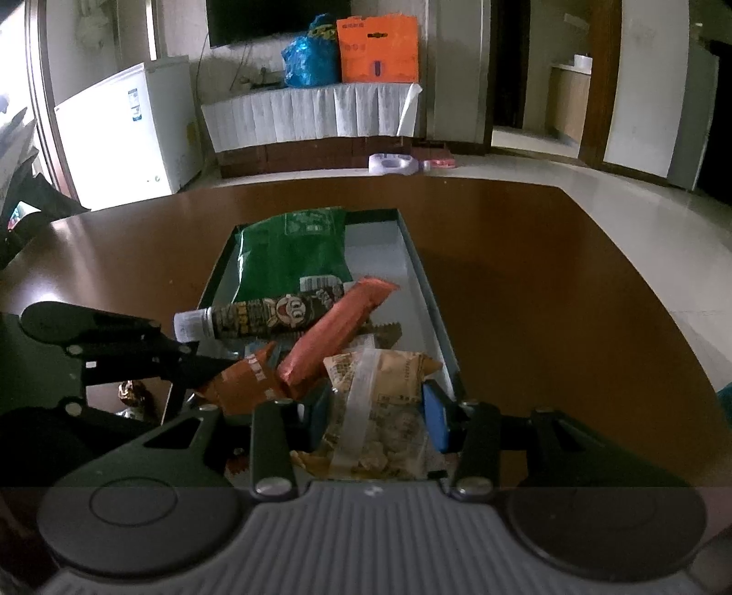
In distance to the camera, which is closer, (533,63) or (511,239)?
(511,239)

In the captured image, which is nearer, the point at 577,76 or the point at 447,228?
the point at 447,228

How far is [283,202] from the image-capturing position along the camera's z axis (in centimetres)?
52.7

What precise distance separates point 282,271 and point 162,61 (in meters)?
2.302

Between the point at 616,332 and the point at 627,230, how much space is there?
1949 millimetres

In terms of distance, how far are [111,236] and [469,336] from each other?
0.639 meters

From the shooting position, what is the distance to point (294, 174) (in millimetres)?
2021

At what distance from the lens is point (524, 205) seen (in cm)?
51.1

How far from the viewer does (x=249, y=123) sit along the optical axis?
72.63 inches

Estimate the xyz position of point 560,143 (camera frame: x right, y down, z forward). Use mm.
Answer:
(2018, -1710, 3035)

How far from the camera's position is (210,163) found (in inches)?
92.17

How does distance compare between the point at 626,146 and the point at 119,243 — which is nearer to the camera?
the point at 119,243

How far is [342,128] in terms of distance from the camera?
1880 millimetres

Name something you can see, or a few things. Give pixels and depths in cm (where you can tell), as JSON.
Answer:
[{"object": "cloth-covered bench", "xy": [311, 114], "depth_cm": 181.4}, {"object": "green bag", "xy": [293, 251], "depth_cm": 28.7}, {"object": "small wrapped candy", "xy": [133, 394]}, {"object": "dark sausage stick", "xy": [261, 315], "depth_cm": 23.5}, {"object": "white freezer", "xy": [133, 127], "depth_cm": 157.3}, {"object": "grey box", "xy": [435, 311]}]

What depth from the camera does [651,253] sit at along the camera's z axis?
4.850 ft

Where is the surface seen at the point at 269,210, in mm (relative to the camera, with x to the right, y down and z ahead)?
(-163, -141, 506)

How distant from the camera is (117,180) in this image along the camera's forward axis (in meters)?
1.818

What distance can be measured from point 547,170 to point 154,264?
2.694 metres
